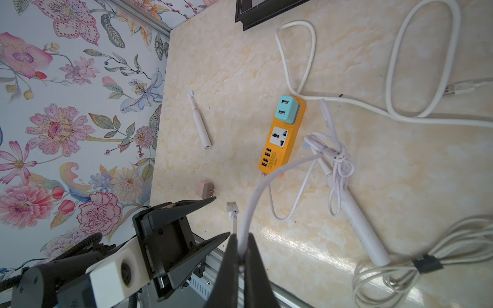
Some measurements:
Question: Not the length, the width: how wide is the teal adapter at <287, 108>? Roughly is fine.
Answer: About 4 cm

